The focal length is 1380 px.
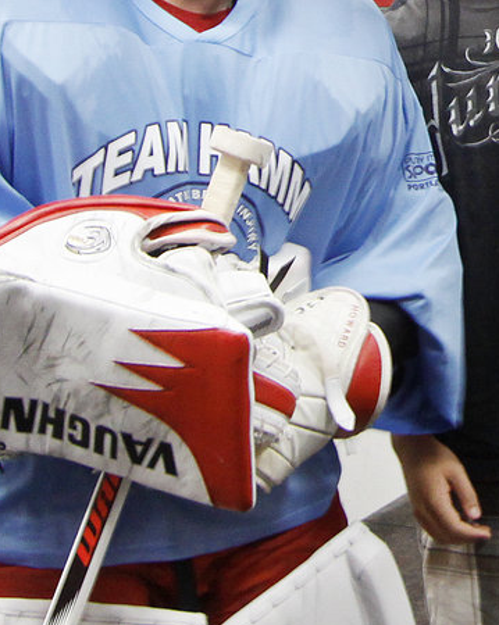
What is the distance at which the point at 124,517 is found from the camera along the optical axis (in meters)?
1.29

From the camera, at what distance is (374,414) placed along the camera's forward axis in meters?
1.34

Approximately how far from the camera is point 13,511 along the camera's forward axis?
128 cm

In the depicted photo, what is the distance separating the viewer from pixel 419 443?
5.47 ft

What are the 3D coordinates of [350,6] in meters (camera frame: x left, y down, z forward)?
(-0.11, -0.33, 1.48)

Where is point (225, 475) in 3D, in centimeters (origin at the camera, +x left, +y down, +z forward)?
(2, 13, 111)

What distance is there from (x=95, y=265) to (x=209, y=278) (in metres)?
0.10

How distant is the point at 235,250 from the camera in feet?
4.44

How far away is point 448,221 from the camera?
1497 millimetres

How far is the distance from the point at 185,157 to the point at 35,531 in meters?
0.38

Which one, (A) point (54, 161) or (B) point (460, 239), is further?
(B) point (460, 239)

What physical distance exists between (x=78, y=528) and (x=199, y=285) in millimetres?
286

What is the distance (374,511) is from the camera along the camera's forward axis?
355 centimetres

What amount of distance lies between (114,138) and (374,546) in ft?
1.61

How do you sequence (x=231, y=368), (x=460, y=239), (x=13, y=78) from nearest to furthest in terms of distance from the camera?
(x=231, y=368), (x=13, y=78), (x=460, y=239)

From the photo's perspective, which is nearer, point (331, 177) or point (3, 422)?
point (3, 422)

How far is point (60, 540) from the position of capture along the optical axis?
1271 mm

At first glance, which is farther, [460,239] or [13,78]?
[460,239]

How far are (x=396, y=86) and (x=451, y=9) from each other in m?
0.27

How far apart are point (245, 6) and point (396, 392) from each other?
443mm

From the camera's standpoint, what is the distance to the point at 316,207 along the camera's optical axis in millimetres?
1418

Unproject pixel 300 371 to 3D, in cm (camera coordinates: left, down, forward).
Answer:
(-5, 5, 127)

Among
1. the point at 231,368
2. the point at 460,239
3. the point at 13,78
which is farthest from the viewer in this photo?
the point at 460,239
